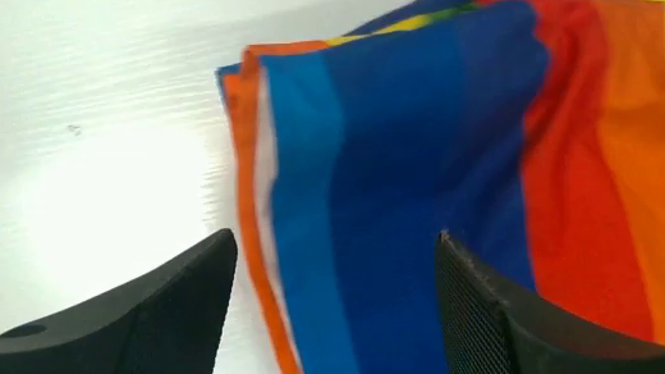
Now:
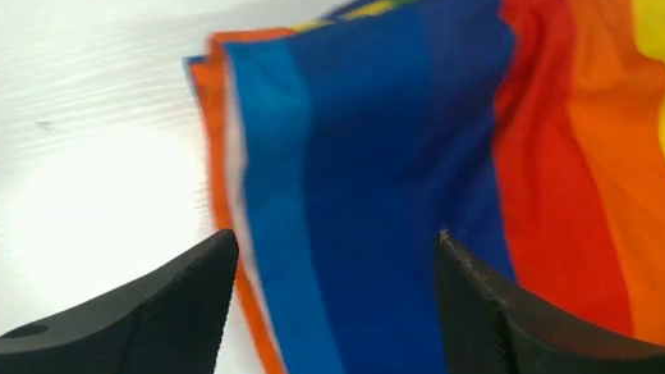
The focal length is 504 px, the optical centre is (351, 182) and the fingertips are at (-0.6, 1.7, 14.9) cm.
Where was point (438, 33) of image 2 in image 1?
[471, 50]
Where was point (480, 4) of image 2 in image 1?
[515, 22]
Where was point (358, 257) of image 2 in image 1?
[381, 270]
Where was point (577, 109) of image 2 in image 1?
[608, 129]
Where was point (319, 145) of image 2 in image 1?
[349, 159]
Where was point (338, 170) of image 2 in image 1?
[366, 184]
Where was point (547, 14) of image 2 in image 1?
[582, 33]
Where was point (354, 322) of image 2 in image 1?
[375, 334]
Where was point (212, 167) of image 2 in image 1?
[240, 177]
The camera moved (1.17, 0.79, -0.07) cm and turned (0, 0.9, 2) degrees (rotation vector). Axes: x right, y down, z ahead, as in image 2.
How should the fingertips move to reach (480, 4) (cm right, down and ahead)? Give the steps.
Same point in image 1: (515, 22)
Lens distortion: small
Corrected for the turn = (515, 22) rotated by (0, -0.9, -2) degrees = (501, 17)
Shift in x = 501 - 480 = 21 px
Pixels from centre = 501 - 351 = 150 px
Depth = (focal length * move right - pixels from centre * move ahead) / shift = (504 * 1.17 - 150 * (-0.07)) / 21 = (589.68 - (-10.5)) / 21 = 600.18 / 21 = 28.6 cm
Right of the camera = (x - centre x) * depth / focal length = (480 - 351) * 28.6 / 504 = 7.3 cm
Down from the camera = (y - centre y) * depth / focal length = (4 - 182) * 28.6 / 504 = -10.1 cm
Offset = (right, down, depth) - fingertips = (7.3, -10.1, 28.6) - (-0.6, 1.7, 14.9) = (7.9, -11.8, 13.7) cm
Is that point where the fingertips would close? no
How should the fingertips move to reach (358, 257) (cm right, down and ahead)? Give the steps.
Same point in image 1: (381, 270)
Lens distortion: small
Corrected for the turn = (381, 270) rotated by (0, -0.9, -2) degrees = (376, 269)
Shift in x = 376 - 358 = 18 px
Pixels from centre = 376 - 351 = 25 px
Depth = (focal length * move right - pixels from centre * move ahead) / shift = (504 * 1.17 - 25 * (-0.07)) / 18 = (589.68 - (-1.75)) / 18 = 591.43 / 18 = 32.9 cm
Right of the camera = (x - centre x) * depth / focal length = (358 - 351) * 32.9 / 504 = 0.5 cm
Down from the camera = (y - centre y) * depth / focal length = (257 - 182) * 32.9 / 504 = 4.9 cm
Offset = (right, down, depth) - fingertips = (0.5, 4.9, 32.9) - (-0.6, 1.7, 14.9) = (1.1, 3.2, 18.0) cm
Is that point where the fingertips would close? no
